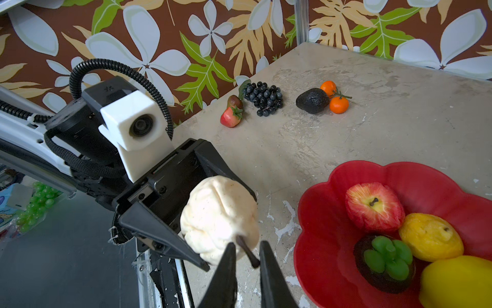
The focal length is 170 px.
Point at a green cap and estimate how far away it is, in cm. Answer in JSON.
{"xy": [383, 262], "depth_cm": 20.2}
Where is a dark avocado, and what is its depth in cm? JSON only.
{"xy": [311, 100], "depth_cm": 42.3}
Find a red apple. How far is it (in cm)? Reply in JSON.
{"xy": [374, 207], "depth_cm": 23.2}
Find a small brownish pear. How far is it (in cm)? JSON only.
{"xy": [233, 102], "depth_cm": 53.0}
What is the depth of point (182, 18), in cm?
51.4
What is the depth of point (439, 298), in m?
0.181
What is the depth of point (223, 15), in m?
0.566
